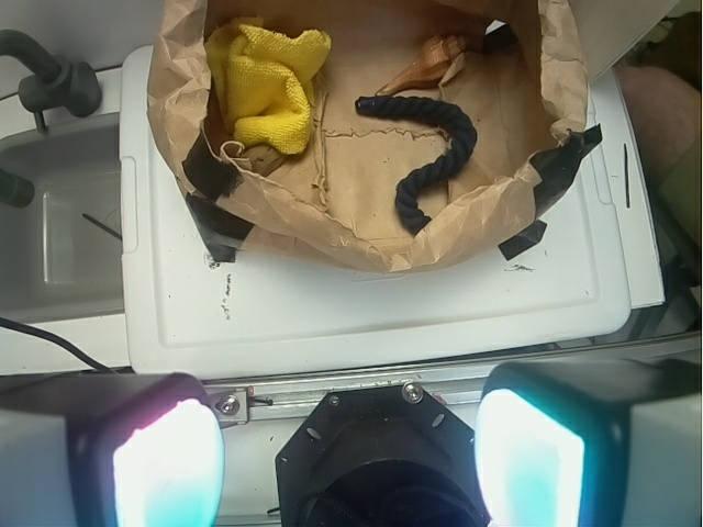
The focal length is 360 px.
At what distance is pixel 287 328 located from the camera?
286 millimetres

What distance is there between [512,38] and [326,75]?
14.9 centimetres

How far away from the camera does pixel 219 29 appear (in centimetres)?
23.5

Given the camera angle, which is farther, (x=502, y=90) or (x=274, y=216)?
(x=502, y=90)

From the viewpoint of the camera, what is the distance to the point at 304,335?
286mm

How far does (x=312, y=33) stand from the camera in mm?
235

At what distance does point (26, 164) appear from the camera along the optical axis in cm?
34.7

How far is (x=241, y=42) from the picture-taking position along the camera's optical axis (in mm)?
228

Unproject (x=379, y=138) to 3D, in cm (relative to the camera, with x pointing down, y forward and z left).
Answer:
(-10.6, 29.4, -3.7)

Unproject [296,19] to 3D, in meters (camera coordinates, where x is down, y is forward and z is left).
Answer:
(-0.191, 0.267, 0.029)

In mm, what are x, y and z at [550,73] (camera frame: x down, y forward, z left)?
(-108, 190, -120)

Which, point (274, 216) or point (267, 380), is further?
point (267, 380)

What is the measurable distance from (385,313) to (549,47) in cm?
20.4

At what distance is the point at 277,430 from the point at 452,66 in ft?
1.04

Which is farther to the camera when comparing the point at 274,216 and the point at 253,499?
the point at 253,499

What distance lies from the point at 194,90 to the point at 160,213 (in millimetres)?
138

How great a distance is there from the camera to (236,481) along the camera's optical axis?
0.28 meters

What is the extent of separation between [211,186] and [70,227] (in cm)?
25.9

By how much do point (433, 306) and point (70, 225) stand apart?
1.153 feet

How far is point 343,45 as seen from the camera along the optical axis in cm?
29.3

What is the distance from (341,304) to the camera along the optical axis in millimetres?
288
